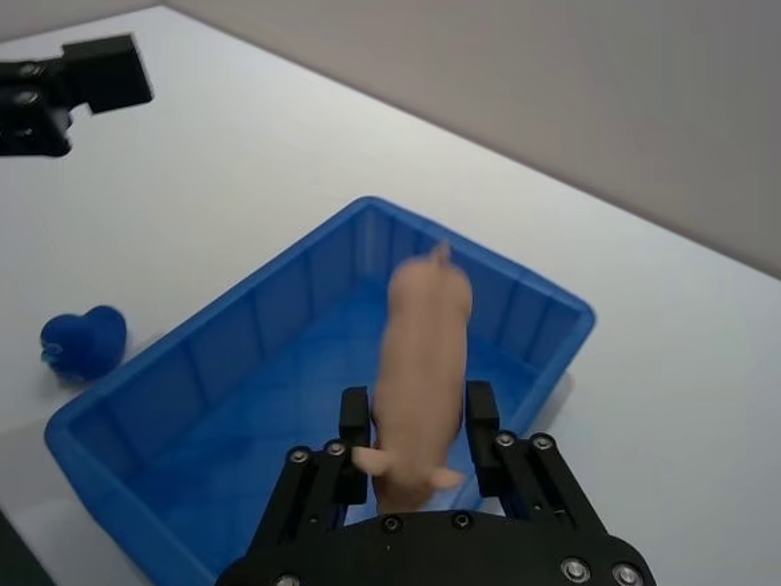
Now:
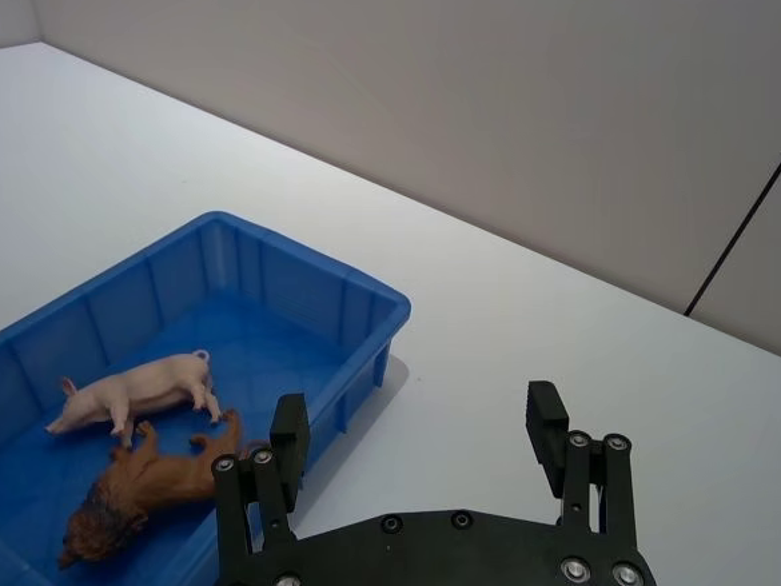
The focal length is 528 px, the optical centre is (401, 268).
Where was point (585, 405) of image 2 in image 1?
[780, 434]
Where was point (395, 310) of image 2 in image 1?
[579, 321]
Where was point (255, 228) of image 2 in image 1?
[413, 217]
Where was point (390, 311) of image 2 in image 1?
[574, 322]
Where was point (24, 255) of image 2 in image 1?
[169, 232]
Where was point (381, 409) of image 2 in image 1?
[548, 423]
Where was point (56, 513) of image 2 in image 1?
[230, 515]
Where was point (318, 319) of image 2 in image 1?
[476, 318]
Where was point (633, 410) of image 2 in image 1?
out of view
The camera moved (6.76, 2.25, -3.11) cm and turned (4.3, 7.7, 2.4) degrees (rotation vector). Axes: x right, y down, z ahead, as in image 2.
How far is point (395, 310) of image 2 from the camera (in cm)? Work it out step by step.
Same point in image 1: (579, 321)
Lens distortion: small
Without the rotation = (579, 321) rotated by (-4.3, -7.7, -2.4) degrees = (507, 353)
Shift in x = 507 − 395 = 112 px
Pixels from centre = 507 − 401 = 106 px
Depth = (focal length × move right − pixels from centre × move ahead) / shift = (528 × 6.76 − 106 × (-3.11)) / 112 = (3569.28 − (-329.66)) / 112 = 3898.94 / 112 = 34.8 cm
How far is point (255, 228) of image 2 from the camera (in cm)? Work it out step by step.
Same point in image 1: (413, 217)
Lens distortion: small
Without the rotation = (413, 217) rotated by (-4.3, -7.7, -2.4) degrees = (341, 258)
Shift in x = 341 − 255 = 86 px
Pixels from centre = 341 − 401 = -60 px
Depth = (focal length × move right − pixels from centre × move ahead) / shift = (528 × 6.76 − (-60) × (-3.11)) / 86 = (3569.28 − 186.6) / 86 = 3382.68 / 86 = 39.3 cm
